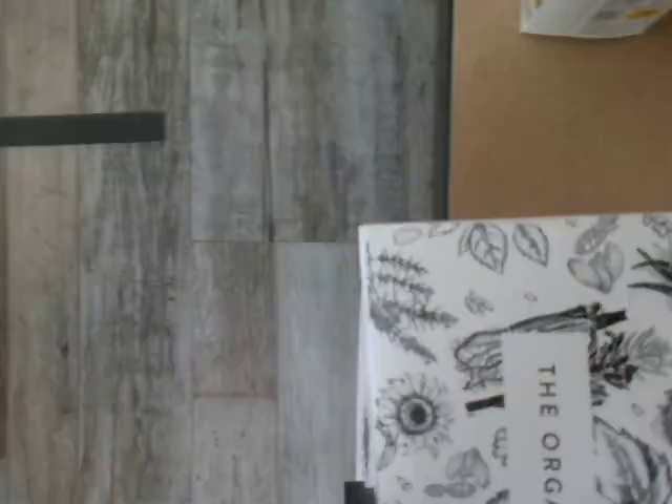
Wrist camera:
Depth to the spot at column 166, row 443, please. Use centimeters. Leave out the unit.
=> 39.8
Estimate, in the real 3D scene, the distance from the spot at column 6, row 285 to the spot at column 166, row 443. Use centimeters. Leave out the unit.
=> 14.2
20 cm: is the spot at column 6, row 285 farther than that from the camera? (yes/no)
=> yes
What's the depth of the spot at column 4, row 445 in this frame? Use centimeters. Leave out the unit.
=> 40.4
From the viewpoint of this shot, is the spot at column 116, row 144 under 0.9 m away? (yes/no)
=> yes
